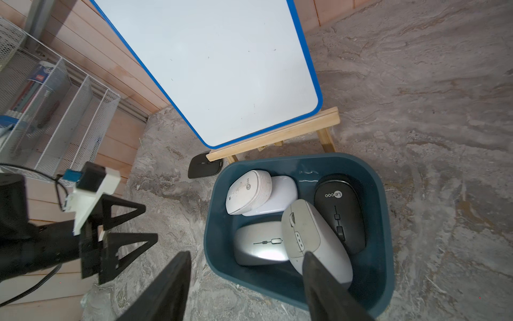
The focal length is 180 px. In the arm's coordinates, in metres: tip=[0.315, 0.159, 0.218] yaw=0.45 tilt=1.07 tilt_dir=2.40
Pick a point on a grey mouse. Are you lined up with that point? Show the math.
Grey mouse: pixel (259, 246)
Where the gripper would land, going straight down: (331, 261)
Offset right in the image ≈ -0.098 m
Offset up in the image ≈ 0.018 m
Image right, in the arm's axes = (cos(yaw), sin(yaw)) = (cos(0.45), sin(0.45)) = (0.900, 0.435)
Image up, in the arm's axes = (-sin(yaw), cos(yaw)) = (-0.435, 0.900)
Move = offset right × image right + offset up × image up = -0.098 × (0.900, 0.435) + 0.018 × (-0.435, 0.900) = (-0.096, -0.026) m
New position = tip + move = (0.315, 0.159) + (-0.096, -0.026) = (0.219, 0.133) m
Length of the move = √((-0.096)² + (-0.026)²) = 0.099 m
Lined up (within 0.02 m)? 0.099 ≥ 0.02, so no
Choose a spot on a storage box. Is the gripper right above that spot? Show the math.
Storage box: pixel (275, 280)
Where the gripper would land, going straight down: (331, 261)
Offset right in the image ≈ -0.073 m
Offset up in the image ≈ -0.022 m
Image right, in the arm's axes = (cos(yaw), sin(yaw)) = (cos(0.45), sin(0.45)) = (0.900, 0.435)
Image up, in the arm's axes = (-sin(yaw), cos(yaw)) = (-0.435, 0.900)
Move = offset right × image right + offset up × image up = -0.073 × (0.900, 0.435) + (-0.022) × (-0.435, 0.900) = (-0.056, -0.052) m
New position = tip + move = (0.315, 0.159) + (-0.056, -0.052) = (0.259, 0.107) m
Length of the move = √((-0.056)² + (-0.052)²) = 0.076 m
Lined up (within 0.02 m)? 0.076 ≥ 0.02, so no
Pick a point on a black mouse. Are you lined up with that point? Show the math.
Black mouse: pixel (335, 198)
Where the gripper would land, going straight down: (331, 261)
Offset right in the image ≈ 0.025 m
Offset up in the image ≈ 0.071 m
Image right, in the arm's axes = (cos(yaw), sin(yaw)) = (cos(0.45), sin(0.45)) = (0.900, 0.435)
Image up, in the arm's axes = (-sin(yaw), cos(yaw)) = (-0.435, 0.900)
Move = offset right × image right + offset up × image up = 0.025 × (0.900, 0.435) + 0.071 × (-0.435, 0.900) = (-0.008, 0.075) m
New position = tip + move = (0.315, 0.159) + (-0.008, 0.075) = (0.307, 0.234) m
Length of the move = √((-0.008)² + 0.075²) = 0.075 m
Lined up (within 0.02 m)? 0.075 ≥ 0.02, so no
